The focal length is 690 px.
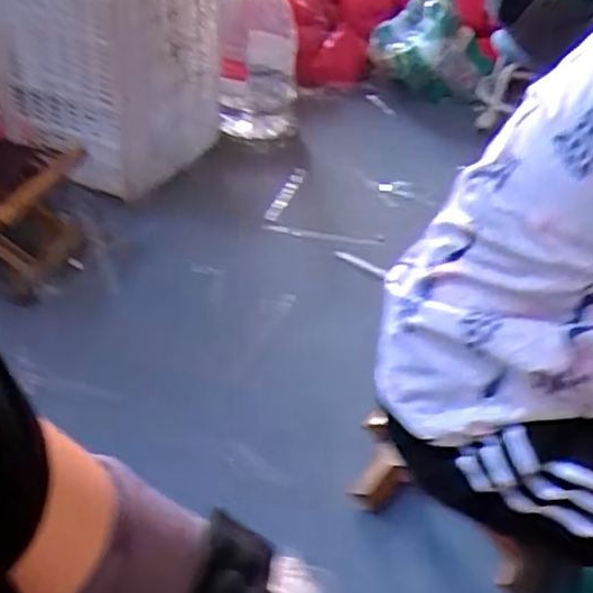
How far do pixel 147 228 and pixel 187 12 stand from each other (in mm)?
444

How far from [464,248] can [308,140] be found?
1139 millimetres

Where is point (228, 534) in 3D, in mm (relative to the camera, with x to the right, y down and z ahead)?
(-41, 141, 410)

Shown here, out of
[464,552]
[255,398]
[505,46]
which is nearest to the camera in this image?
[464,552]

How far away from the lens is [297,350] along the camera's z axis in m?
1.310

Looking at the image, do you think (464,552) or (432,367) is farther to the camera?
(464,552)

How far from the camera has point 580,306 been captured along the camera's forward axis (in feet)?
2.009

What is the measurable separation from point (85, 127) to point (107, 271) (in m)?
0.293

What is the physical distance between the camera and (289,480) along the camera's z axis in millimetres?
982

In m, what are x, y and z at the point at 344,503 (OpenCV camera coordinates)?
(0.067, 0.286, 0.953)

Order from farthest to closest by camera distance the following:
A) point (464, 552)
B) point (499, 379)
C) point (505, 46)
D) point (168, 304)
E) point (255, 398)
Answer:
point (505, 46) > point (168, 304) > point (255, 398) > point (464, 552) > point (499, 379)

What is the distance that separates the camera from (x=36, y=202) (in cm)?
129.7

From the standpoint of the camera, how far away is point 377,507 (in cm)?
95.0

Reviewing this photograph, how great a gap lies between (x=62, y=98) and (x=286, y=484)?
0.897 m

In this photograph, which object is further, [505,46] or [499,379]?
[505,46]

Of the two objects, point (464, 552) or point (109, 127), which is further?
point (109, 127)

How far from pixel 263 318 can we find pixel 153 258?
26.9 centimetres

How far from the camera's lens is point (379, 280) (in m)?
1.376

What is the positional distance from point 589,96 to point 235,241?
981 mm

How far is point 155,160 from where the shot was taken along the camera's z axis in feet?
5.080

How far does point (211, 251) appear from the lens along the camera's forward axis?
1439mm

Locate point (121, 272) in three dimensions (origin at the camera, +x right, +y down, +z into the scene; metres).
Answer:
(-0.348, -0.047, 1.389)

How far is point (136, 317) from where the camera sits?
1380 millimetres
